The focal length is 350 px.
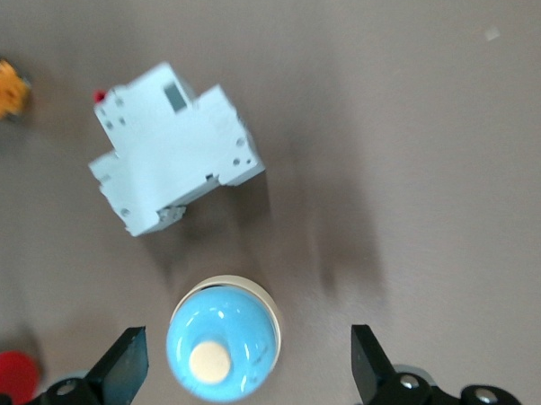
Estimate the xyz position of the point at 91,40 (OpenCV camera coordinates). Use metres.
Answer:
(-0.107, -0.096, 0.206)

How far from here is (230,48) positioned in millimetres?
199

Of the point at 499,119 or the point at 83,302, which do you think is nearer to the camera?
the point at 499,119

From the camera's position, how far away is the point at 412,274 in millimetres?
193

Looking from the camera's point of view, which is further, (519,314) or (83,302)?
(83,302)

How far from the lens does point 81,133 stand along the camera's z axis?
0.684 feet

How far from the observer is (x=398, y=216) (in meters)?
0.193

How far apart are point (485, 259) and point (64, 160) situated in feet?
0.822

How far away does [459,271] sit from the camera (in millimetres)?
190

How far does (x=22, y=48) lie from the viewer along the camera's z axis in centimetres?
21.0

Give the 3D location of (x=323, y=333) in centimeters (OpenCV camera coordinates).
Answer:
(3.1, 7.5, 19.8)

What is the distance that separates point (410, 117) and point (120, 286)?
0.638 ft

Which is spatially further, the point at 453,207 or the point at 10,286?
the point at 10,286

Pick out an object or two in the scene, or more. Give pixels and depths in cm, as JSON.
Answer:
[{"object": "blue bell", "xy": [221, 349], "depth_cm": 16.5}]

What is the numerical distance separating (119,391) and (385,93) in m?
0.186

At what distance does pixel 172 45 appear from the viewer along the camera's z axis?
0.202m

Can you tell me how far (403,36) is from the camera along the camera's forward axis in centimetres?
19.0

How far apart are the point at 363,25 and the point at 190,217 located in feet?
0.477
